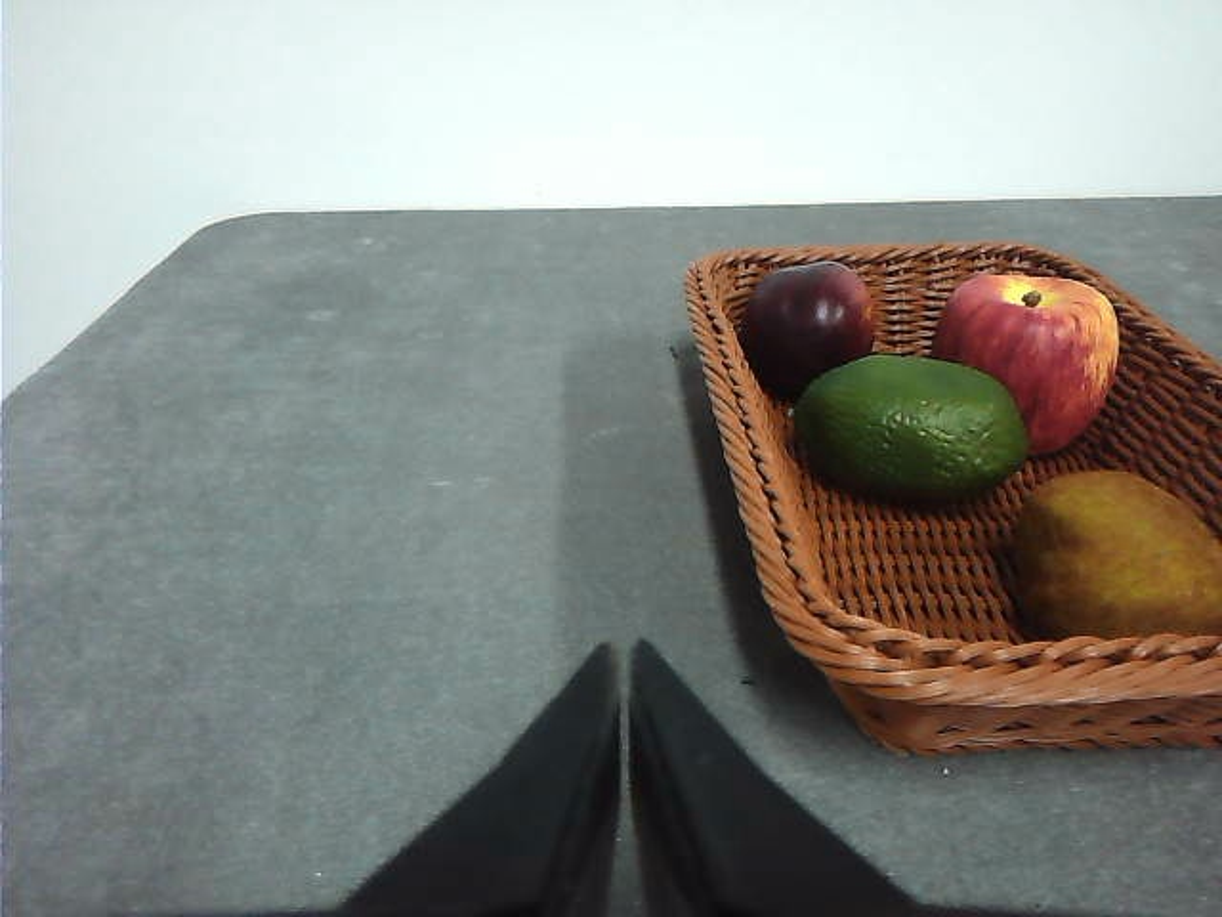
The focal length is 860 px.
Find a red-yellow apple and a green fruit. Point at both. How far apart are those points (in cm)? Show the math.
Red-yellow apple: pixel (1037, 333), depth ≈ 33.3 cm
Green fruit: pixel (898, 428), depth ≈ 31.1 cm
Offset in the image plane ≈ 7.1 cm
Depth offset = 33.3 - 31.1 = 2.2 cm
Distance = sqrt(offset in the image plane^2 + depth offset^2) = sqrt(7.1^2 + 2.2^2) = 7.4 cm
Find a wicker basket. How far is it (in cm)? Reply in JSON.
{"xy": [888, 597], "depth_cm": 29.5}
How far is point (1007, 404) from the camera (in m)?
0.315
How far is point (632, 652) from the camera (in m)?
0.285
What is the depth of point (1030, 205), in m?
0.700
